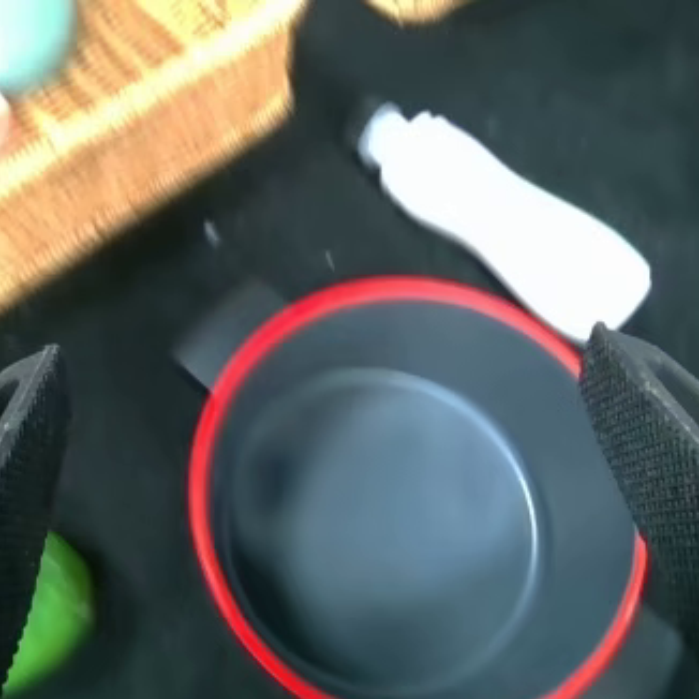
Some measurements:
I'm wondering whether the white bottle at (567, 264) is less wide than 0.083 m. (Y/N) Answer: Y.
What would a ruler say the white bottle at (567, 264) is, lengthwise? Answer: Around 0.143 m.
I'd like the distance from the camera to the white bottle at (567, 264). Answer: Around 0.293 m.
